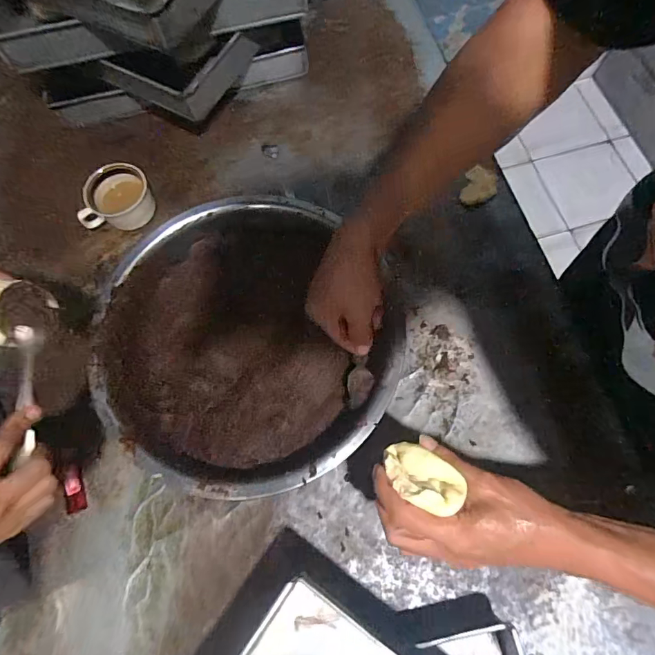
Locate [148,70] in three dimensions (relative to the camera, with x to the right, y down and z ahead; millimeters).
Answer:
(-280, -401, 672)

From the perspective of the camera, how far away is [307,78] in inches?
30.29

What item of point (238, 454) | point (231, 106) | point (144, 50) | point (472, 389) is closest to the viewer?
point (238, 454)

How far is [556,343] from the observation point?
625mm

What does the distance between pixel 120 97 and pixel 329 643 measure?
831mm

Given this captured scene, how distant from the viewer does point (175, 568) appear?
0.511m

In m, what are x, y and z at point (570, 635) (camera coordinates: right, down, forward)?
(0.268, 0.340, 0.475)

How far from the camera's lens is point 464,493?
0.347 meters

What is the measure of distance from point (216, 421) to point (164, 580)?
201 millimetres

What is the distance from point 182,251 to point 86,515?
35.3 centimetres

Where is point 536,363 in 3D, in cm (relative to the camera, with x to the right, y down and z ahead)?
(30.1, 5.1, 62.0)

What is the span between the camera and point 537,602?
0.486m

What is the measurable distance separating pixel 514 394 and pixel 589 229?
114.1cm

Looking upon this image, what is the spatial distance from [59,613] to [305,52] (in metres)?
0.879

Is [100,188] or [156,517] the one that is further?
[100,188]

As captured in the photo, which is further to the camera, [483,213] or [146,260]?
[483,213]

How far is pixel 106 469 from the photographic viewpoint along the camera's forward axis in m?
0.561

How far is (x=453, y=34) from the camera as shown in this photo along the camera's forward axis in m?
1.364

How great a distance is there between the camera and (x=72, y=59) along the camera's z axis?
2.083ft

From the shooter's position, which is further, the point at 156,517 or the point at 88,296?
the point at 88,296

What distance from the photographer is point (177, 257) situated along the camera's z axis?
546mm

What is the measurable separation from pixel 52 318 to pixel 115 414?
5.07 inches

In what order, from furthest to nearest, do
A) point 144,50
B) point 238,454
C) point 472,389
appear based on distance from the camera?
point 144,50
point 472,389
point 238,454
